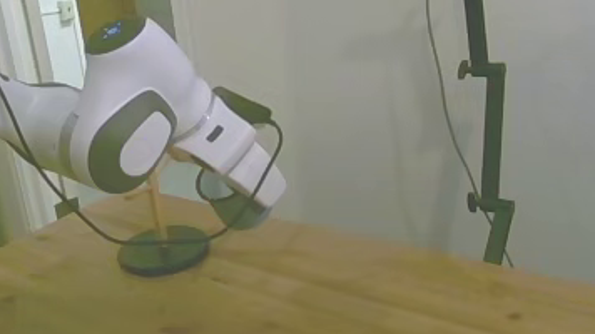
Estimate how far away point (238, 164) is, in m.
0.73
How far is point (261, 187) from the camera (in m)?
0.74
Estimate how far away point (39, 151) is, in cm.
70.9
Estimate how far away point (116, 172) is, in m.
0.65
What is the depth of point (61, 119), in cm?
68.3
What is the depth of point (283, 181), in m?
0.76
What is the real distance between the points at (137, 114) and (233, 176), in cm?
13.8
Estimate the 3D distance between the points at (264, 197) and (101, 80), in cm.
23.1
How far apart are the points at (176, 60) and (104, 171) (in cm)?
13.8
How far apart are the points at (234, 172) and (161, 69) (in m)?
0.14
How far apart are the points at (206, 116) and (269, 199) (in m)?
0.12
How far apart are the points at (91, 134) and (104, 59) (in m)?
0.08
